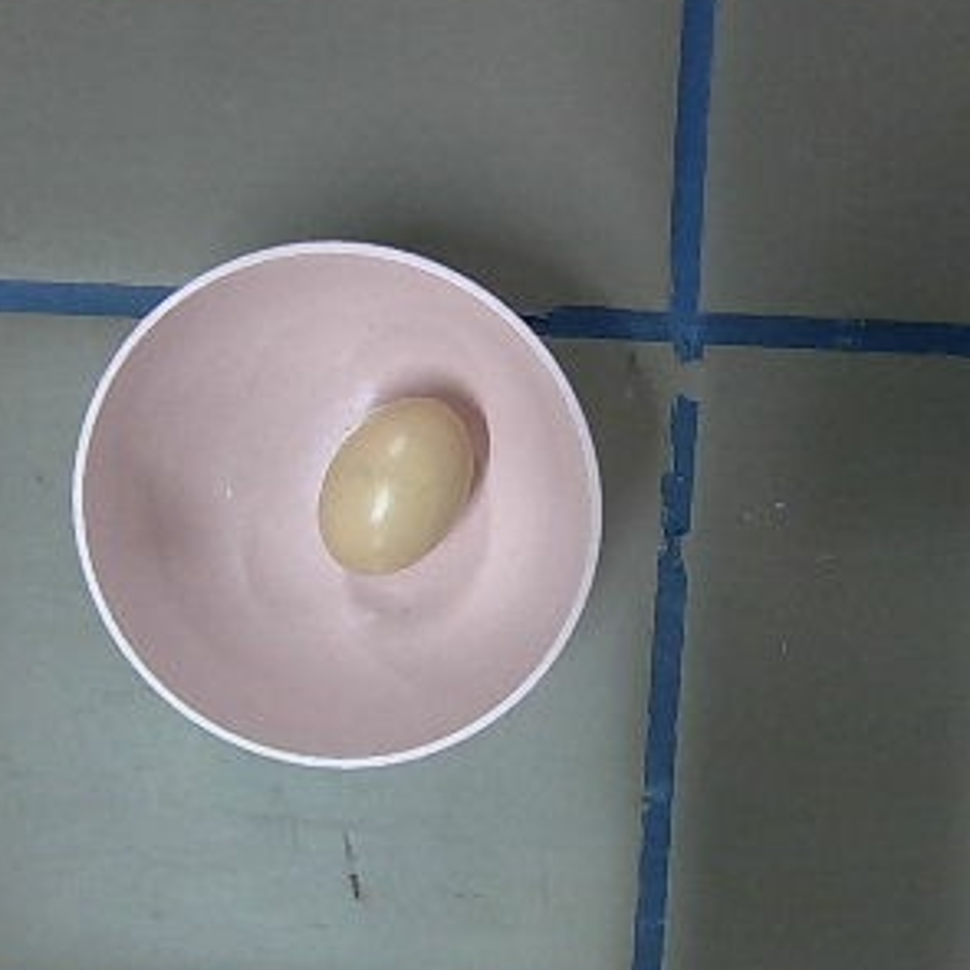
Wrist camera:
If your backpack had only a little room left, which would be harder to squeeze in: the tan oval egg @ (396, 488) or the pink bowl @ (314, 665)?
1: the tan oval egg
2: the pink bowl
2
If a gripper can open just wide enough to grasp the pink bowl @ (314, 665), can it open wide enough to grasp the tan oval egg @ (396, 488)?
1: yes
2: no
1
Which side of centre, left or right, is the only one the part of the pink bowl @ (314, 665) is absent from?
1: right
2: left
1
